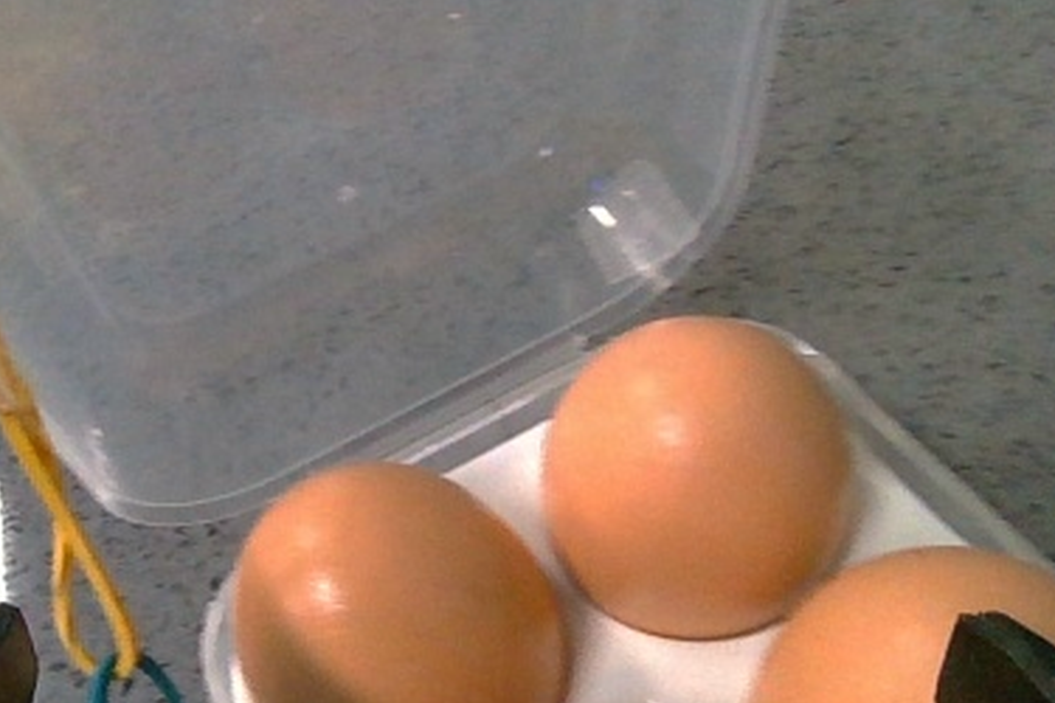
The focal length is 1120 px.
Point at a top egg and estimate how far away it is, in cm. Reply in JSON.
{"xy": [699, 448], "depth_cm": 14.1}
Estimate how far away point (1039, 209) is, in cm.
22.7
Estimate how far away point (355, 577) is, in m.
0.13
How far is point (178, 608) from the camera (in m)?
0.21
